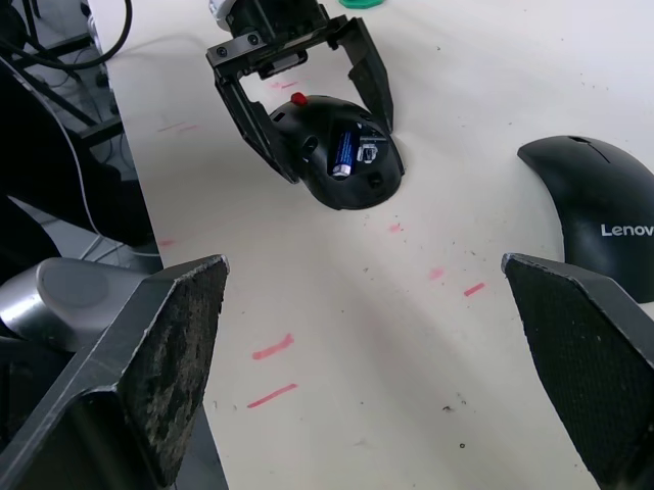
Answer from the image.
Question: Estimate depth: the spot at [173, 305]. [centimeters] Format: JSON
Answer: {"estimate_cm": 7.0}

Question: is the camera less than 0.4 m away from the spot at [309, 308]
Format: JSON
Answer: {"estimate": true}

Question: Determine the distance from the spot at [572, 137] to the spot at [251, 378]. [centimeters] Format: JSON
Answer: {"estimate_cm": 22.8}

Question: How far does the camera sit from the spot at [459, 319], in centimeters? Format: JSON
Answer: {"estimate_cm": 18.6}

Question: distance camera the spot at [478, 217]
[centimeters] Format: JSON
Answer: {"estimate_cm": 22.2}

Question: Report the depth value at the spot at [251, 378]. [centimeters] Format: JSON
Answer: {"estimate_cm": 18.0}

